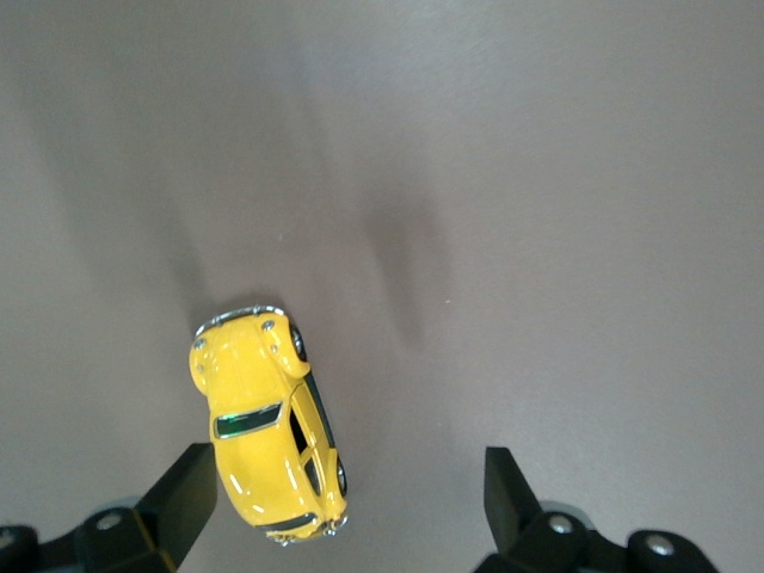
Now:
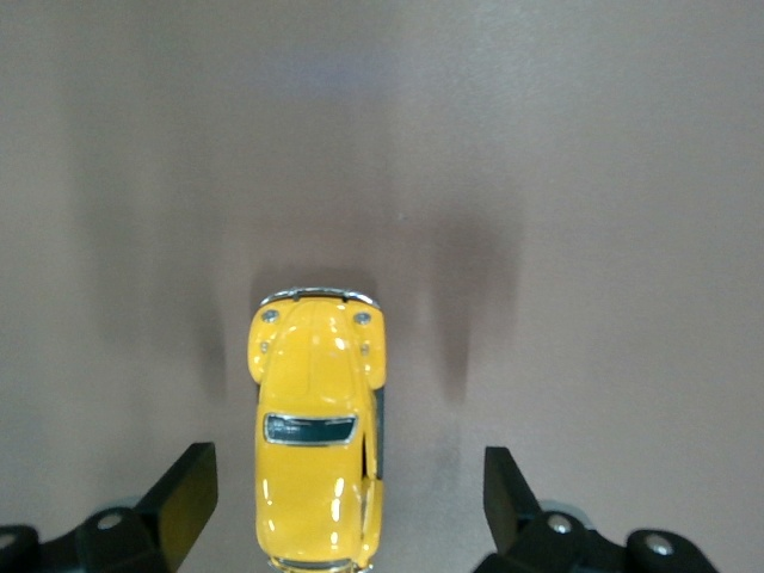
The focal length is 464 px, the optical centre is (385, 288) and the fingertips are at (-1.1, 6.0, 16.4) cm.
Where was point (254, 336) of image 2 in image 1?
[193, 361]
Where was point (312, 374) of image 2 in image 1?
[239, 379]
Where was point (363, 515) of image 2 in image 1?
[313, 477]
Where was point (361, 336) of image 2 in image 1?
[270, 339]
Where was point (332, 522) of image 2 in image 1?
[285, 487]
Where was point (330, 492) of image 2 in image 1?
[274, 464]
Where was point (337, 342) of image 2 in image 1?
[252, 349]
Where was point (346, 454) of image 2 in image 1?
[279, 431]
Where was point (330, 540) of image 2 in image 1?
[291, 501]
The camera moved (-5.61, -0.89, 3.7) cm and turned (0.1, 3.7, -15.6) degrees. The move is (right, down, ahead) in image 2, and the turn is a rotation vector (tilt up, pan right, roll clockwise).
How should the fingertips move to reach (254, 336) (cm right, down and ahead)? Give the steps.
Match in image 1: (193, 361)
Lens distortion: small
With the camera's turn undone = (193, 361) rotated by (-0.1, -3.7, 15.6) degrees = (144, 304)
Parallax in x = 144 − 254 = -110 px
Pixels from centre = 144 − 385 = -241 px
Depth = (focal length × move right − pixels from centre × move ahead) / parallax = (464 × (-5.61) − (-241) × 3.7) / (-110) = (-2603.04 − (-891.7)) / (-110) = -1711.34 / (-110) = 15.6 cm
Right of the camera = (x − centre x) × depth / focal length = (254 − 385) × 15.6 / 464 = -4.4 cm
Down from the camera = (y − centre y) × depth / focal length = (336 − 288) × 15.6 / 464 = 1.6 cm
From the fingertips = (right, down, depth) − fingertips = (-4.4, 1.6, 15.6) − (-1.1, 6.0, 16.4) = (-3.3, -4.4, -0.8) cm
Would the fingertips close on that exact spot? no
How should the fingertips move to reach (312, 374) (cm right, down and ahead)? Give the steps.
Match in image 1: (239, 379)
Lens distortion: small
With the camera's turn undone = (239, 379) rotated by (-0.1, -3.7, 15.6) degrees = (186, 334)
Parallax in x = 186 − 312 = -126 px
Pixels from centre = 186 − 385 = -199 px
Depth = (focal length × move right − pixels from centre × move ahead) / parallax = (464 × (-5.61) − (-199) × 3.7) / (-126) = (-2603.04 − (-736.3)) / (-126) = -1866.74 / (-126) = 14.8 cm
Right of the camera = (x − centre x) × depth / focal length = (312 − 385) × 14.8 / 464 = -2.3 cm
Down from the camera = (y − centre y) × depth / focal length = (374 − 288) × 14.8 / 464 = 2.7 cm
From the fingertips = (right, down, depth) − fingertips = (-2.3, 2.7, 14.8) − (-1.1, 6.0, 16.4) = (-1.2, -3.3, -1.6) cm
Would the fingertips close on that exact spot? no
